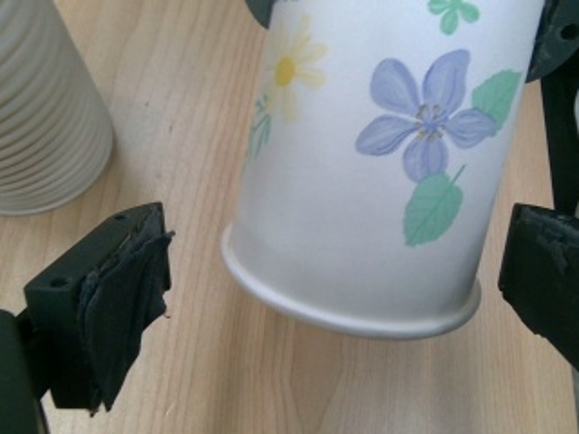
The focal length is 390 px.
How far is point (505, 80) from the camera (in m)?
0.070
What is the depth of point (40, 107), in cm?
12.3
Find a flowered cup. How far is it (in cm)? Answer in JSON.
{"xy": [391, 76], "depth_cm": 6.6}
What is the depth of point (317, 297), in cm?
7.9
